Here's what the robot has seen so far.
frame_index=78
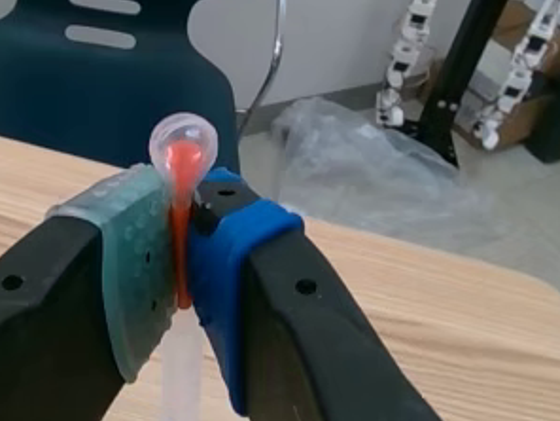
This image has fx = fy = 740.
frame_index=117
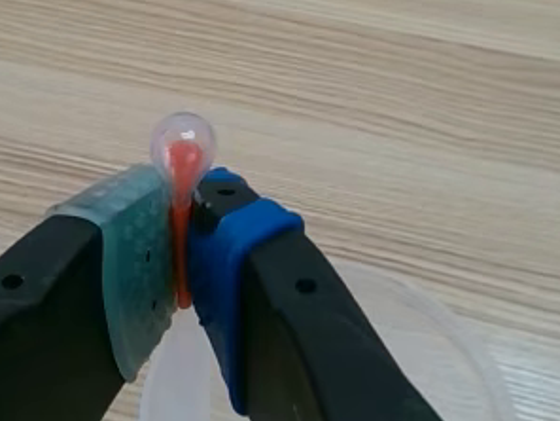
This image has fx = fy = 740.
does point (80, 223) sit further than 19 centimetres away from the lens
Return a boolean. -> False
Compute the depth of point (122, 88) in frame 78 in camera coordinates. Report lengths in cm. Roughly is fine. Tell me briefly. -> Approximately 108 centimetres.
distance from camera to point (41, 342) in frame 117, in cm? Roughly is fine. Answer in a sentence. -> The depth is 8 centimetres.
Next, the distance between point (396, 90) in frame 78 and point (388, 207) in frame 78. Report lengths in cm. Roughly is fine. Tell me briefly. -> Estimated: 30 centimetres.
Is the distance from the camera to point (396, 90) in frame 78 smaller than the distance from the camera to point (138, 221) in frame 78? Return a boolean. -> False
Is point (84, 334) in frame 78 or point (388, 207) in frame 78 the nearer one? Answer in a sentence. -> That would be point (84, 334) in frame 78.
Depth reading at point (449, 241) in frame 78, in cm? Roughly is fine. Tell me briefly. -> 161 centimetres, roughly.
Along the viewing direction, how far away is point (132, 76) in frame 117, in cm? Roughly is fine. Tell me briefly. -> Looks like 35 centimetres.
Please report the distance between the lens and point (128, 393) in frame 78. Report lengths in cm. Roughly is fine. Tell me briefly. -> Roughly 39 centimetres.
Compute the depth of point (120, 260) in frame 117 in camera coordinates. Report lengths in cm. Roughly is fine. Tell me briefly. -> Roughly 11 centimetres from the viewpoint.
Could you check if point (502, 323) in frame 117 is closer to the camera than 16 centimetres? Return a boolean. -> False
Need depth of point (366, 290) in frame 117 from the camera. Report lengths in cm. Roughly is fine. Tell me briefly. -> About 28 centimetres.
